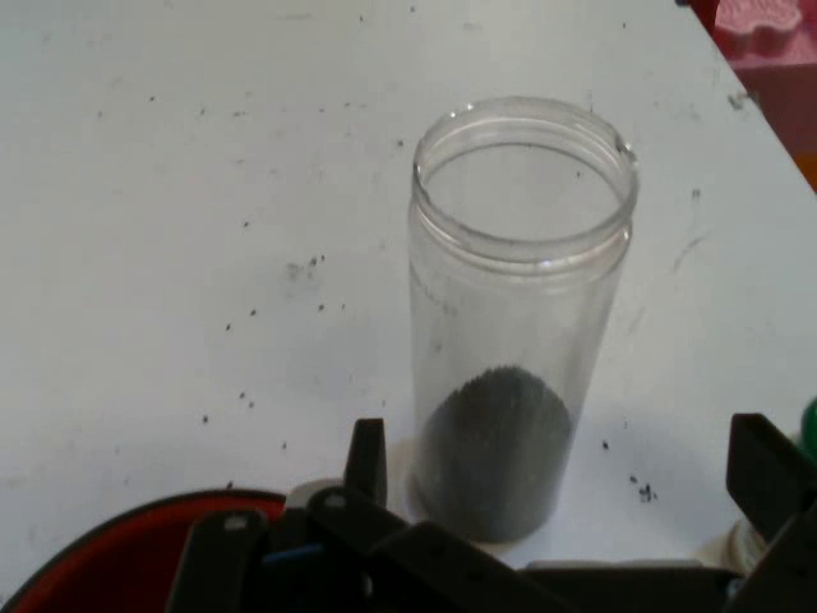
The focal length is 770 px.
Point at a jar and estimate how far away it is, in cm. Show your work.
Location: (526, 181)
Edges: (411, 310), (603, 329)
Span in the image = sqrt((603 - 411)^2 + (329 - 310)^2) = 193 px
True span: about 6.0 cm
Depth = focal length * true span / span in the image = 770 * 6.0 / 193 = 23.9 cm
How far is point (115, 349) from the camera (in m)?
0.402
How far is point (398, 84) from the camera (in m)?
0.544
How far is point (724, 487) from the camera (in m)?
0.343
